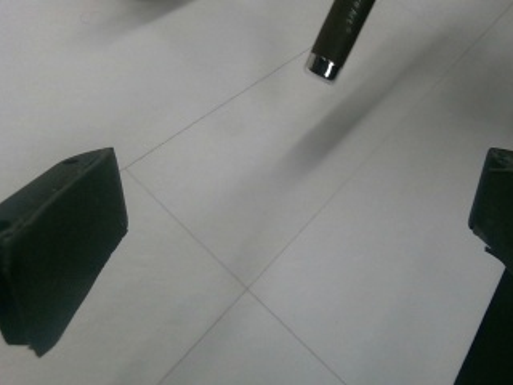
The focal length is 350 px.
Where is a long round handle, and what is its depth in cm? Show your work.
Position in the image: (340, 37)
Endpoints: (322, 26), (354, 41)
Size in the image = √((354 - 322)² + (41 - 26)²) = 35 px
Actual size ≈ 1.5 cm
Depth = focal length × actual size / size in the image = 350 × 1.5 / 35 = 15.0 cm
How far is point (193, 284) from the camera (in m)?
0.169
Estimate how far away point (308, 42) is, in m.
0.275
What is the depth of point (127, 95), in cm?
21.2
